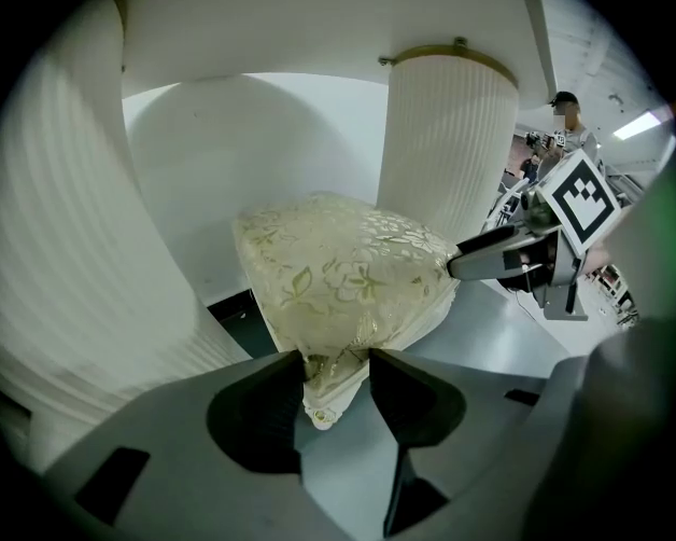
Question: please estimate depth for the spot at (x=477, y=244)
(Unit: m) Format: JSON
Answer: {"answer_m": 0.190}

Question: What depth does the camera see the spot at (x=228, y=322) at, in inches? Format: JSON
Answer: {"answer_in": 21.1}

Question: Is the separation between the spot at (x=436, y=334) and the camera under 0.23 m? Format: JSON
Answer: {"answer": false}

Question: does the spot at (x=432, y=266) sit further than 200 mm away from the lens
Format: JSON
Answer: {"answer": false}

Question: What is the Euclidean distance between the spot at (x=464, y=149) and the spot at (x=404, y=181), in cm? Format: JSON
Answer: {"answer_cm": 12.7}

